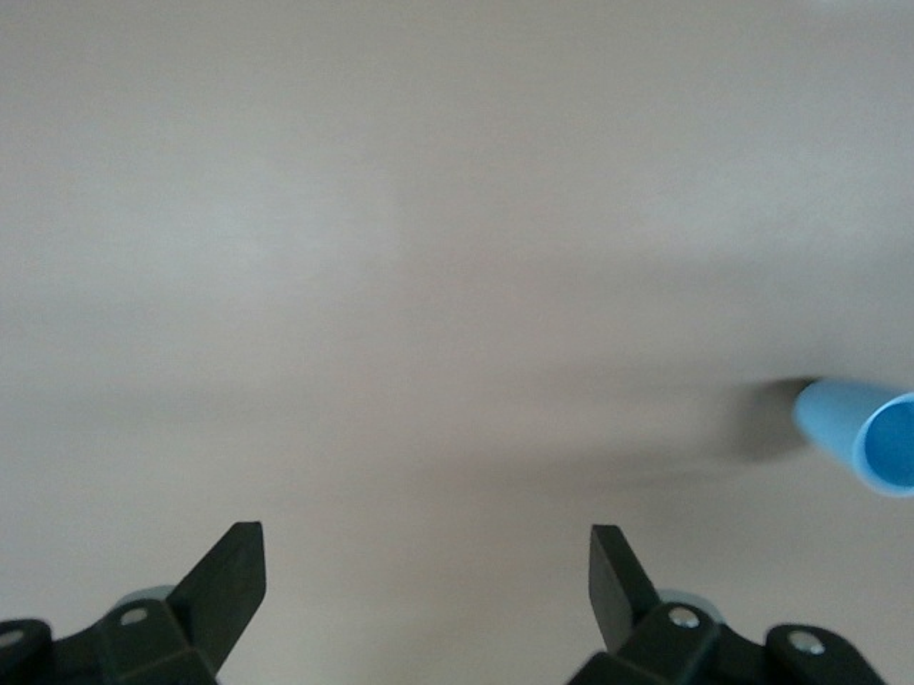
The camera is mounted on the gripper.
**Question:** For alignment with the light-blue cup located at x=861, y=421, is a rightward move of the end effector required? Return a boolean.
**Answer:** true

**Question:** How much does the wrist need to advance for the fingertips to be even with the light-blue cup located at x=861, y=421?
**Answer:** The gripper's remaining advance to be level with the light-blue cup located at x=861, y=421 is 251 millimeters.

